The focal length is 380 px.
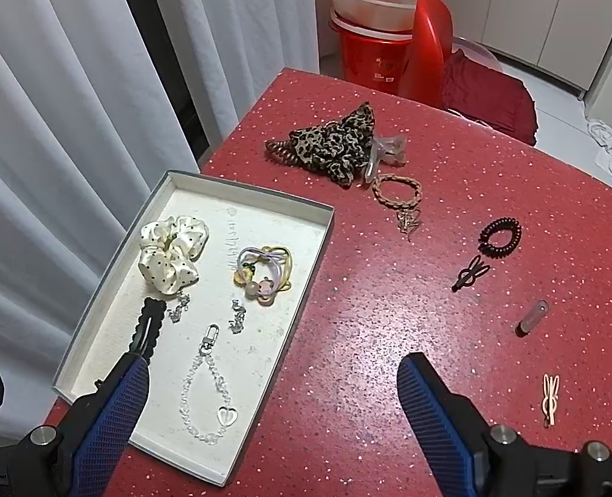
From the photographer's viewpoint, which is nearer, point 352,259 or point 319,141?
point 352,259

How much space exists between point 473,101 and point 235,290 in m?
0.868

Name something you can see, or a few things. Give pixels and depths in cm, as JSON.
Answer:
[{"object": "red chair", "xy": [428, 46], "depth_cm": 71.8}, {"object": "heart", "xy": [228, 417], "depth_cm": 32.0}, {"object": "shallow white tray", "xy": [81, 356], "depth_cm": 34.4}, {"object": "leopard scrunchie", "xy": [333, 143], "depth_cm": 44.0}, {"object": "cream dotted scrunchie", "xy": [172, 253], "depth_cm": 38.2}]

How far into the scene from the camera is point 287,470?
11.71 inches

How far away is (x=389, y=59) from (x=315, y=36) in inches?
10.92

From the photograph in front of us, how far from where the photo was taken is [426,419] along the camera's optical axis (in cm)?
9.5

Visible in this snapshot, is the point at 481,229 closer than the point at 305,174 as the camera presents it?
Yes

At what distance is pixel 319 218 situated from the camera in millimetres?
410

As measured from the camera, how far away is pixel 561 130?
128.7 cm

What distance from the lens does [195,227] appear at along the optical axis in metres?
0.395

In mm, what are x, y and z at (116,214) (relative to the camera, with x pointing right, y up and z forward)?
(-318, 59, 575)

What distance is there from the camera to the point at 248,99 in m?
0.819

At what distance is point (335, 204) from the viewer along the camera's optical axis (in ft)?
1.424

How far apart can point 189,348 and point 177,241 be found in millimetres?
114

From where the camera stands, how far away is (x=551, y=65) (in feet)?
4.351

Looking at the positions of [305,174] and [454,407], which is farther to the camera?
[305,174]

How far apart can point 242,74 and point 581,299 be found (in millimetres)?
759

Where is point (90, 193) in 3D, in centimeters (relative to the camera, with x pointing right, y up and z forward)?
(-30.3, 8.1, 46.3)
